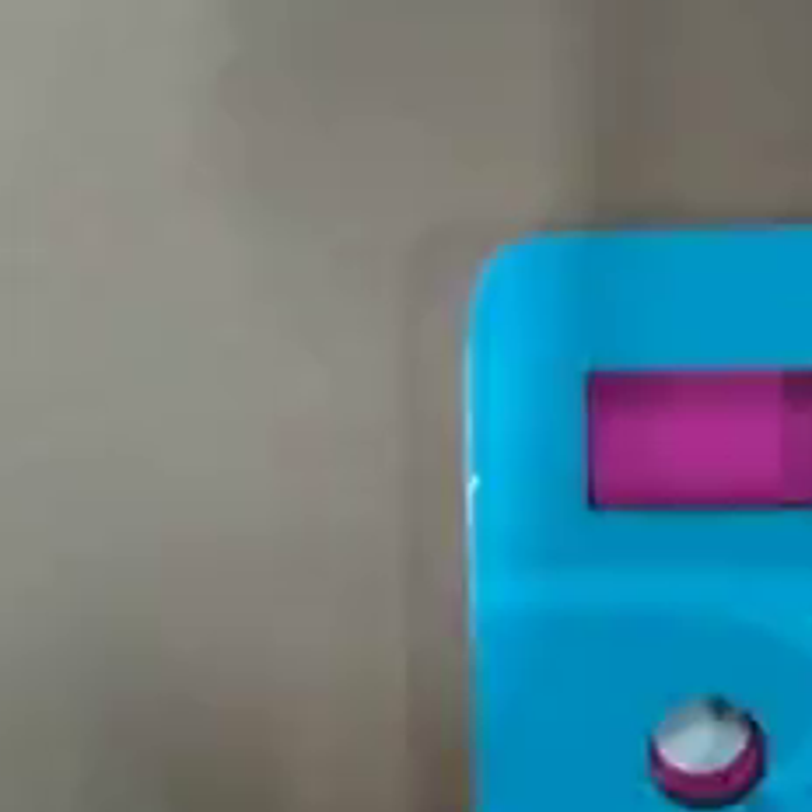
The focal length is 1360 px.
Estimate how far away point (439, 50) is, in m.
0.134
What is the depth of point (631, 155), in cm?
13.5
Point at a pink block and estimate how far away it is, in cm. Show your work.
Location: (680, 439)
Edge pixels: (712, 372), (712, 505)
Apparent span = 505 - 372 = 133 px
Actual span ~ 1.3 cm
Distance = focal length * actual span / apparent span = 1360 * 1.3 / 133 = 13.3 cm
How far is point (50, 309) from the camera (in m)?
0.142
